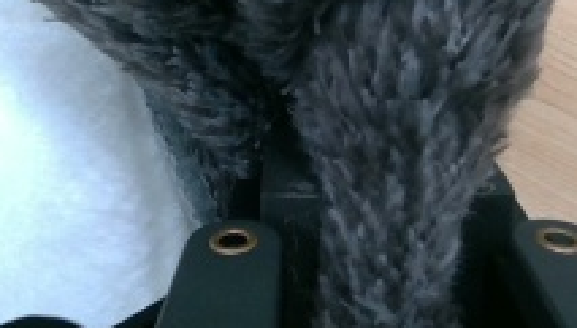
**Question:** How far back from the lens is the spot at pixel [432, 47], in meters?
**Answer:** roughly 0.069 m

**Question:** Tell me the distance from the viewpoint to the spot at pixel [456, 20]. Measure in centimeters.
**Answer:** roughly 6.8 cm

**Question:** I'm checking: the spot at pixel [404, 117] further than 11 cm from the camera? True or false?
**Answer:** false

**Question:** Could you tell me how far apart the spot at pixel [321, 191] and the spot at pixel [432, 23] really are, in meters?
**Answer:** roughly 0.026 m

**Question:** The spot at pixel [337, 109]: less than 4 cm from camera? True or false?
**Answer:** false

